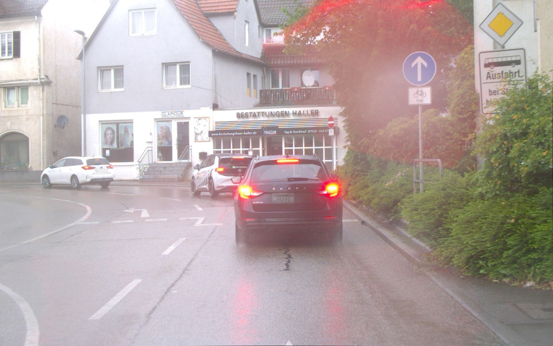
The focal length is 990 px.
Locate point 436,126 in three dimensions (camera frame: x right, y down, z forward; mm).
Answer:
(3583, -938, 21819)

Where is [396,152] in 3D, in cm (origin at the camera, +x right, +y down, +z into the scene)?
(271, -37, 2191)

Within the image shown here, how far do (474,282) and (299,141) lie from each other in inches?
1665

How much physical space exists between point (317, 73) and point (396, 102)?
3413 cm

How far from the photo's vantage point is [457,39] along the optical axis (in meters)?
31.2

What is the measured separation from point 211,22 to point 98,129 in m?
8.58

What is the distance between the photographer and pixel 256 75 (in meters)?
57.5

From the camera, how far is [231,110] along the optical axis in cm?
5109

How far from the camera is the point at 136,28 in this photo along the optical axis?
173 ft

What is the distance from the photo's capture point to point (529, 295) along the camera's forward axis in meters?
10.7

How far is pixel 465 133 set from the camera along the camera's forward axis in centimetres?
2171

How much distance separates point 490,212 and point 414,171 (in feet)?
25.4

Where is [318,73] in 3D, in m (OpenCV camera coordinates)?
(2.61, -5.63, 58.61)

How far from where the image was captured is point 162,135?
172 ft

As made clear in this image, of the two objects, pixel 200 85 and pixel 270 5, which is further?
pixel 270 5

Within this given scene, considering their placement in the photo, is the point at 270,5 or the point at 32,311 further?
the point at 270,5

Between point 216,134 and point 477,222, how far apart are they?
39946 mm

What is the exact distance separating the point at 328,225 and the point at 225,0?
4267cm

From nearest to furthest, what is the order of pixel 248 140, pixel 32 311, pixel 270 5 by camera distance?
pixel 32 311 → pixel 248 140 → pixel 270 5

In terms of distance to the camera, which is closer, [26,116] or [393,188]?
[393,188]

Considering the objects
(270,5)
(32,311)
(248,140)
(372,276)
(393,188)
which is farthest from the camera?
(270,5)

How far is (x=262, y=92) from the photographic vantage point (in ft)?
190

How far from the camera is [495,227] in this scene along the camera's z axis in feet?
38.0
